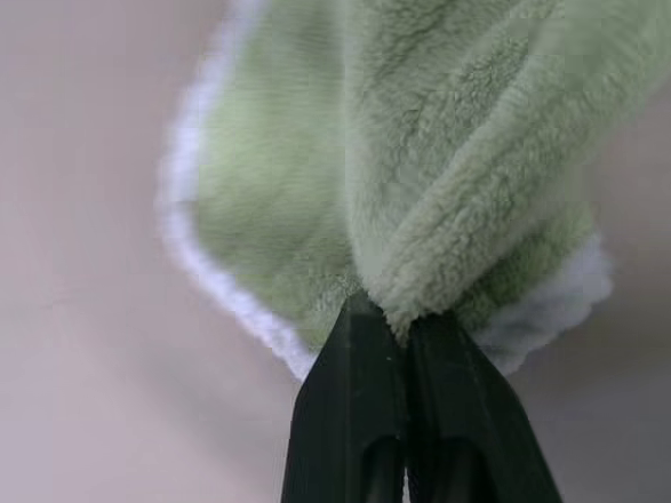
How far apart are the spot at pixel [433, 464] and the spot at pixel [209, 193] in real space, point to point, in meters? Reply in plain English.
Measured in 3D, the distance from the spot at pixel [433, 464] to the spot at pixel [209, 193] is 0.085 meters.
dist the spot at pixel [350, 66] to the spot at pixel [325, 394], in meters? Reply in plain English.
The estimated distance from the spot at pixel [325, 394] to the spot at pixel [350, 66] is 0.063 meters.
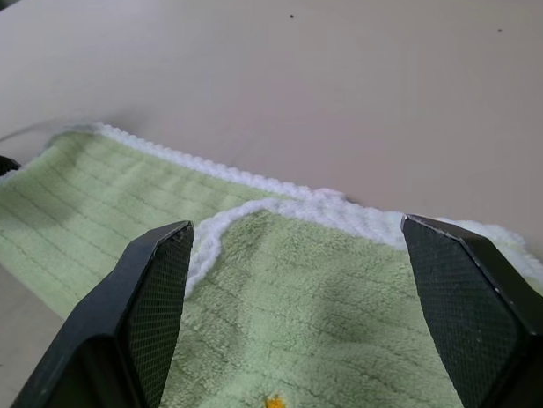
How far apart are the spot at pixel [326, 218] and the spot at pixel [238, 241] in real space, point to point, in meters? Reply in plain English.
Measured in 3D, the distance from the spot at pixel [326, 218] to the spot at pixel [238, 241] is 0.044 meters.
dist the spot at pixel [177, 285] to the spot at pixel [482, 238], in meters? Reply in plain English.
The estimated distance from the spot at pixel [482, 238] to the spot at pixel [177, 285] is 0.071 meters.
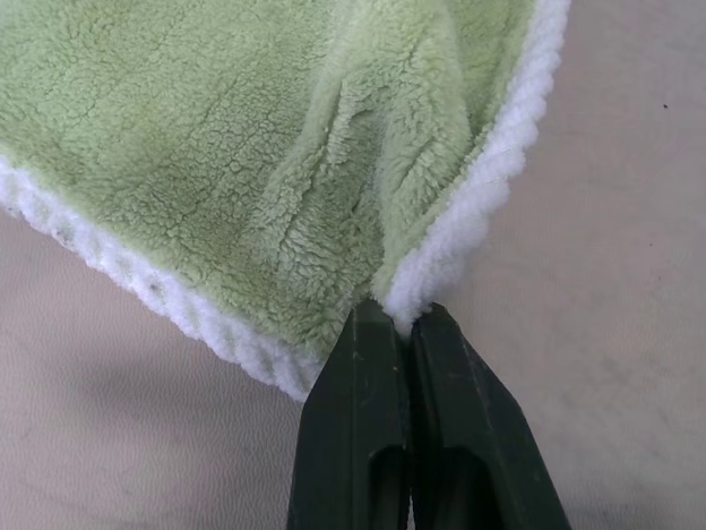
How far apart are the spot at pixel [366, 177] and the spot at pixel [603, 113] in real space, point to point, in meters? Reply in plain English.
Measured in 3D, the distance from the spot at pixel [366, 177] to the spot at pixel [603, 113] is 0.081 meters.
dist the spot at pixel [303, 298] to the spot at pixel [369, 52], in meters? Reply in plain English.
The estimated distance from the spot at pixel [369, 52] to the spot at pixel [303, 298] is 0.059 meters.
